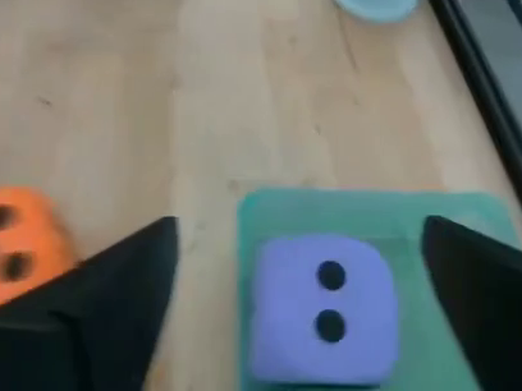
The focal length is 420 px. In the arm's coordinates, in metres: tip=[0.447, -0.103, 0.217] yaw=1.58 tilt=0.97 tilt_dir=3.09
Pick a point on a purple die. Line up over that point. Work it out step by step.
Purple die: pixel (320, 306)
Spot straight below the gripper: (260, 344)
Error right in the picture ≈ 0.031 m
Error up in the picture ≈ 0.019 m
Picture right, in the arm's axes = (cos(yaw), sin(yaw)) = (cos(1.58), sin(1.58)) = (-0.009, 1.000)
Picture up, in the arm's axes = (-sin(yaw), cos(yaw)) = (-1.000, -0.009)
Move = error right · picture right + error up · picture up = 0.031 · (-0.009, 1.000) + 0.019 · (-1.000, -0.009) = (-0.019, 0.031) m
Target = tip + move = (0.447, -0.103) + (-0.019, 0.031) = (0.428, -0.072) m
Distance to move = √((-0.019)² + 0.031²) = 0.036 m
Lined up before moving (within 0.02 m)? 0.036 ≥ 0.02, so no
